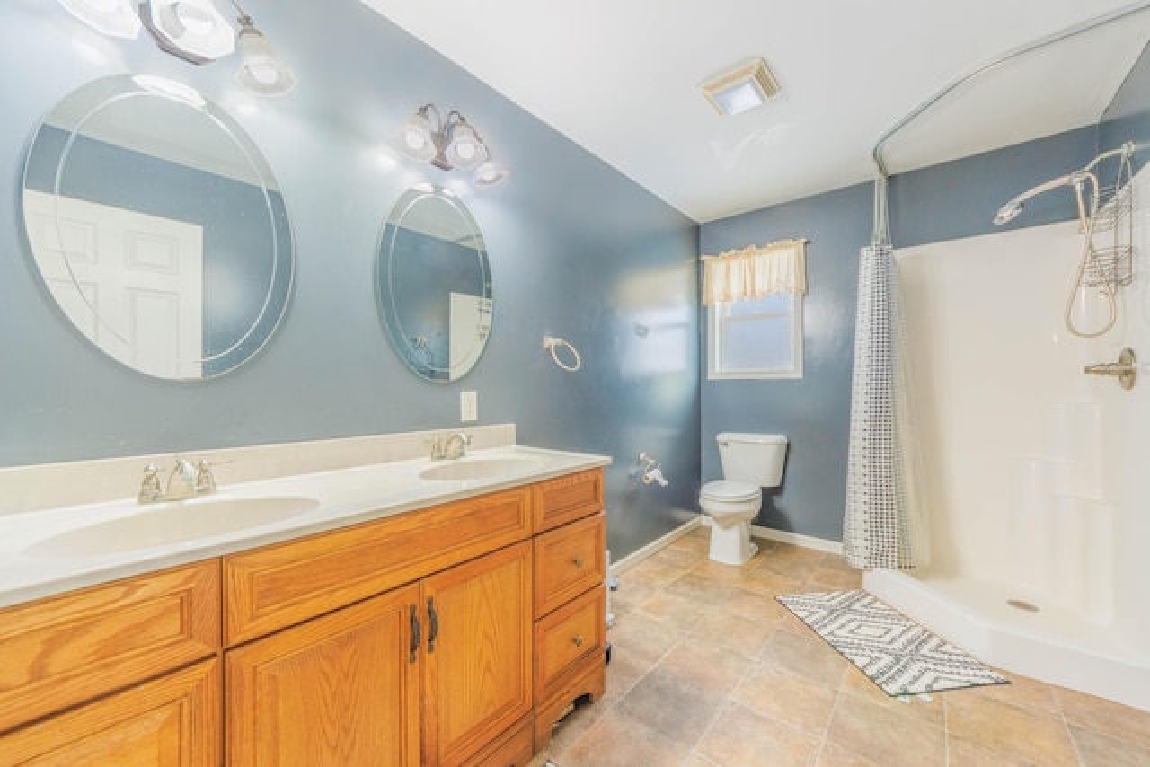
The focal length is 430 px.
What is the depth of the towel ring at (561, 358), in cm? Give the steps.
Endpoints: (543, 337), (580, 368)
True size ≈ 24.2 cm
Apparent size = sqrt((580 - 543)^2 + (368 - 337)^2) = 48 px
Distance = focal length * true size / apparent size = 430 * 24.2 / 48 = 216.8 cm
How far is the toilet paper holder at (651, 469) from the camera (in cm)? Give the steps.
Endpoints: (634, 462), (669, 484)
True size ≈ 26.5 cm
Apparent size = sqrt((669 - 634)^2 + (484 - 462)^2) = 41 px
Distance = focal length * true size / apparent size = 430 * 26.5 / 41 = 277.9 cm
